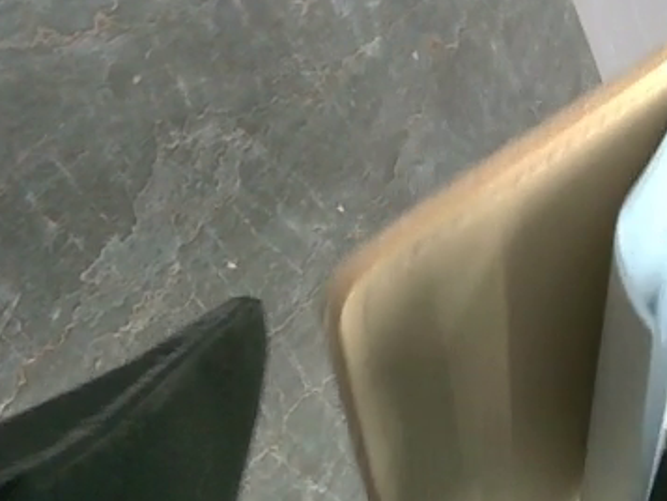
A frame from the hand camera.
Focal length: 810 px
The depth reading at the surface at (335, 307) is 8 centimeters.
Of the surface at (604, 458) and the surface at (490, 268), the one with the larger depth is the surface at (604, 458).
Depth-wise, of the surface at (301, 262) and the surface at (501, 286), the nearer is the surface at (501, 286).
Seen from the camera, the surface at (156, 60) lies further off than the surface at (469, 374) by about 21 centimeters.
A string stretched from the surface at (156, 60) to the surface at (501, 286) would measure 24 centimeters.
